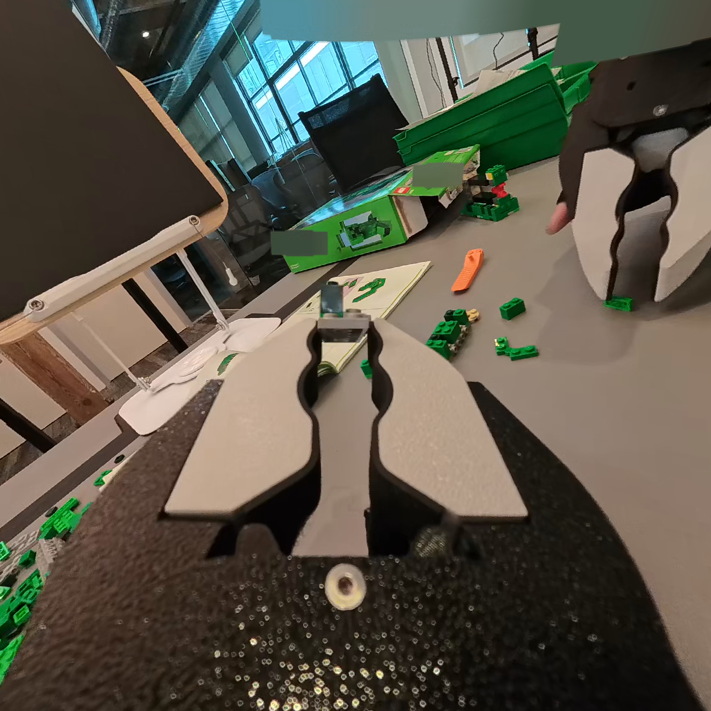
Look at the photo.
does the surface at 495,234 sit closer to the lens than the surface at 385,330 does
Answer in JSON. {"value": false}
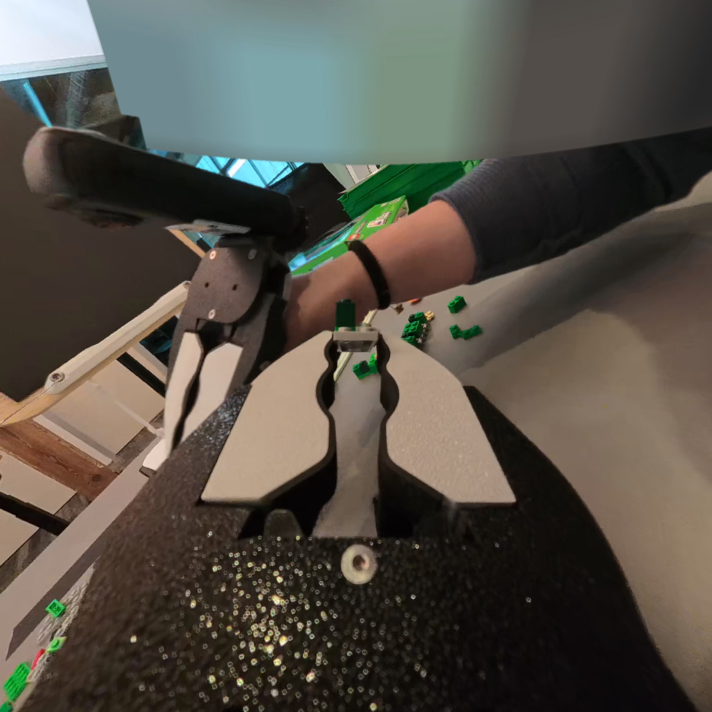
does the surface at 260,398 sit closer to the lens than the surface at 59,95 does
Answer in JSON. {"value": true}
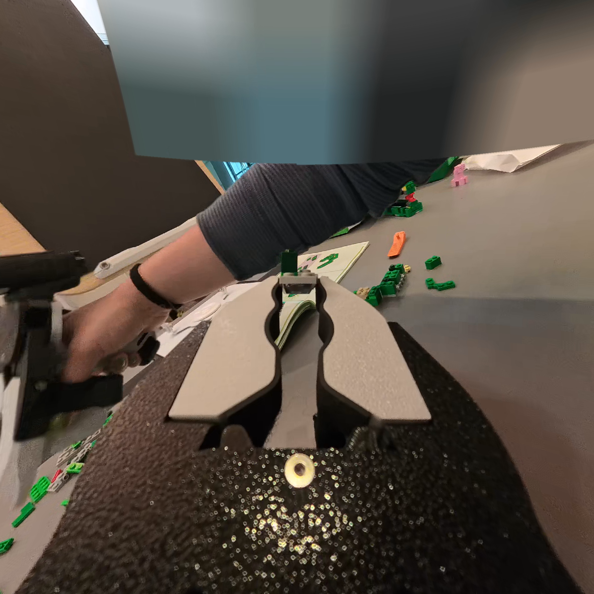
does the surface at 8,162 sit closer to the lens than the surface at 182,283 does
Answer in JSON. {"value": false}
